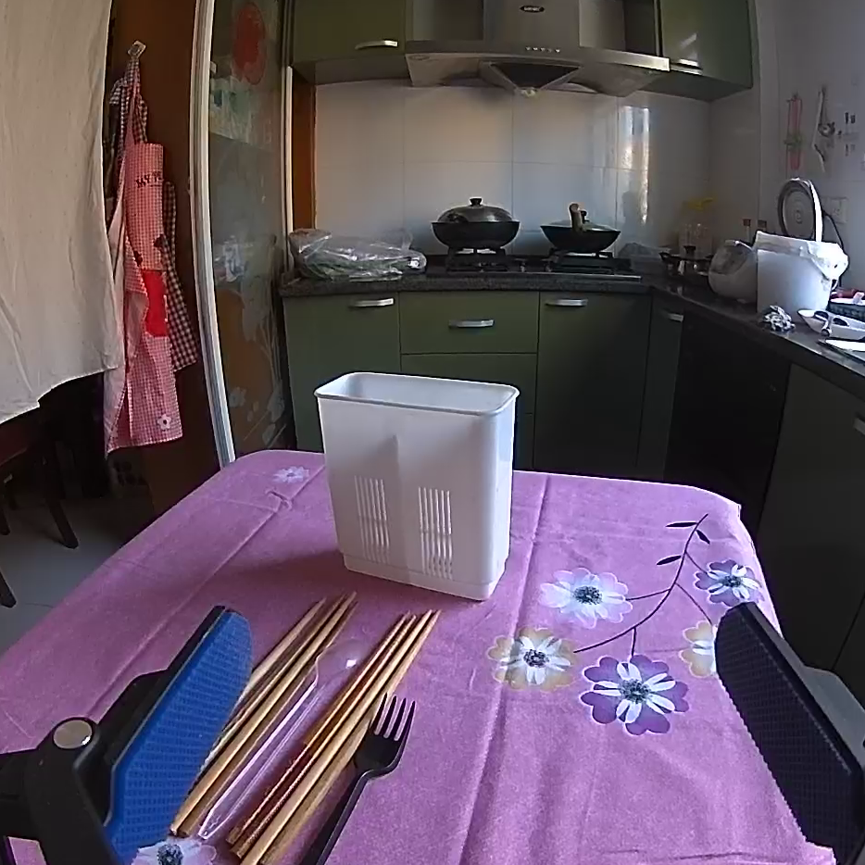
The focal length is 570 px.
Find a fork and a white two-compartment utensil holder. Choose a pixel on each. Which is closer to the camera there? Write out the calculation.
Fork: pixel (380, 751), depth ≈ 30.0 cm
White two-compartment utensil holder: pixel (416, 450), depth ≈ 39.7 cm
Compare the depths: 30.0 < 39.7
Closer to the camera: fork
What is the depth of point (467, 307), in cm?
187.9
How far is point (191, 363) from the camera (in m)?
1.31
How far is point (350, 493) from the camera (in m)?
0.44
